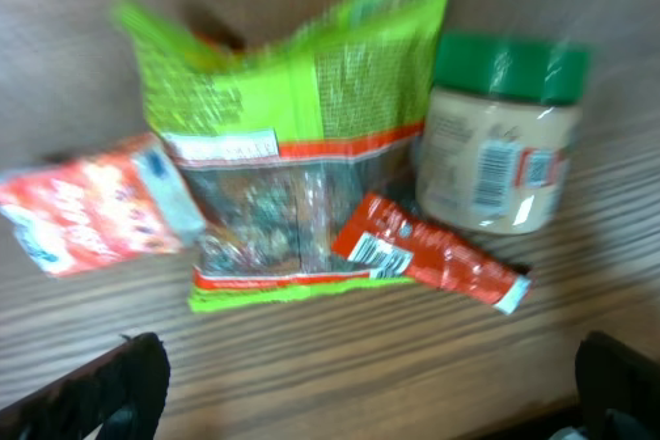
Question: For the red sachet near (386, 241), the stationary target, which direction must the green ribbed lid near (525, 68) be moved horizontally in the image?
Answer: left

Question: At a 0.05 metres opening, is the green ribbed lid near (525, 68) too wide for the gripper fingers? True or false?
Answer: false

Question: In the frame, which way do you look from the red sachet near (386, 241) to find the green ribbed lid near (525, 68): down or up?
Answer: up

